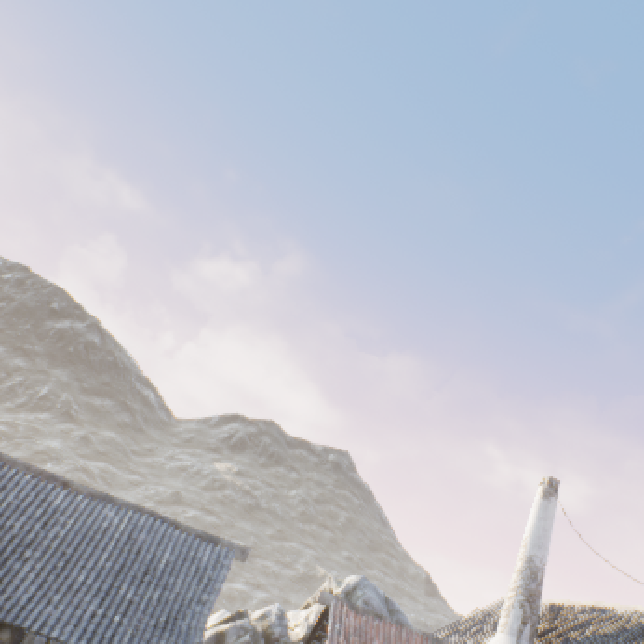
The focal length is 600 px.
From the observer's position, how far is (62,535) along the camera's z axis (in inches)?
584

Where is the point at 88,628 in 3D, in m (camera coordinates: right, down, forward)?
(-4.88, 6.65, 13.17)

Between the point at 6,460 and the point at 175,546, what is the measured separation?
472cm

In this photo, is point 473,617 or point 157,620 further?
point 473,617

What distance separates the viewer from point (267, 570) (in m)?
75.3

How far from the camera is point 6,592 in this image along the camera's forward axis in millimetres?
13199

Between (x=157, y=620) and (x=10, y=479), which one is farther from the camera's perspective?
(x=10, y=479)

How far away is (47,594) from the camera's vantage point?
13.5 meters

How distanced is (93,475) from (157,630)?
69.6m

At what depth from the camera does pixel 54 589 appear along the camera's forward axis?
13614 mm

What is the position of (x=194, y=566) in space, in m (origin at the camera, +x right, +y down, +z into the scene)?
(-3.12, 6.36, 15.45)

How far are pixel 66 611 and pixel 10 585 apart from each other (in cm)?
128

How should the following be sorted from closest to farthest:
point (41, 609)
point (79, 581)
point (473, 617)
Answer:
point (41, 609)
point (79, 581)
point (473, 617)

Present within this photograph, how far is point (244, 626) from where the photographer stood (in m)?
23.8

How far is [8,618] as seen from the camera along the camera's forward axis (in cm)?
1274

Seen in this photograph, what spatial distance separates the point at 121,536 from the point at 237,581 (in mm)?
56840

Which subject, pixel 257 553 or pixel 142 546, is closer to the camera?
pixel 142 546

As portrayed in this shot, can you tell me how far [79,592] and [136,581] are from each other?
1.25m

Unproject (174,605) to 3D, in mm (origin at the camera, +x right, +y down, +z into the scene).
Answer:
(-3386, 6831, 14348)

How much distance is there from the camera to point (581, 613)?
64.4 feet

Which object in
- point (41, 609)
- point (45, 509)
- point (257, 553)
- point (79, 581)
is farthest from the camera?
point (257, 553)

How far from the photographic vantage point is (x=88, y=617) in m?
13.3

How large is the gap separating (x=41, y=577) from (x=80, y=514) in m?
1.96
